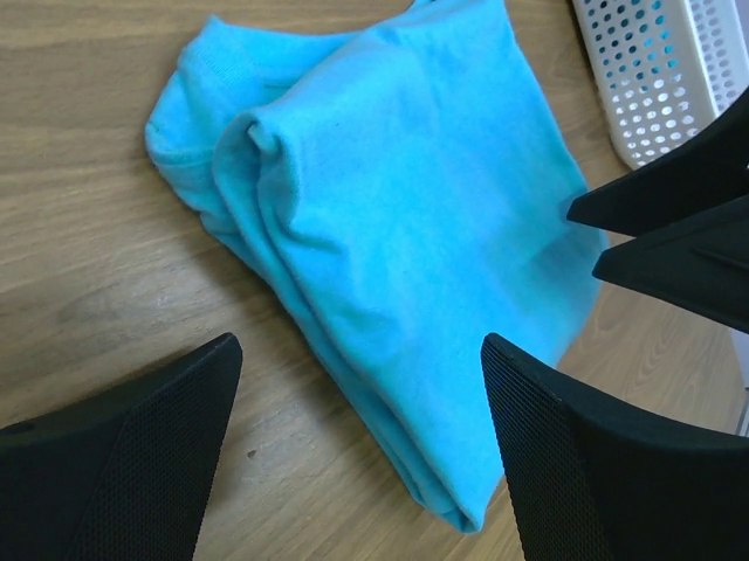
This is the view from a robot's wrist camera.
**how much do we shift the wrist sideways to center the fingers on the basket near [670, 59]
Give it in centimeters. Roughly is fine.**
24 centimeters to the right

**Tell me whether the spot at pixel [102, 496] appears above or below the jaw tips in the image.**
Below

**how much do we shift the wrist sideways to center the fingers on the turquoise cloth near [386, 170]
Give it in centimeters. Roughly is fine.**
1 centimeter to the right

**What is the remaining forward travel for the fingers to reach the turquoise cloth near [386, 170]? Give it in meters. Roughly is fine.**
0.08 meters

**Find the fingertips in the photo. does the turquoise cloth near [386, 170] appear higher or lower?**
Higher

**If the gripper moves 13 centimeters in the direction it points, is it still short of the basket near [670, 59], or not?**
Yes

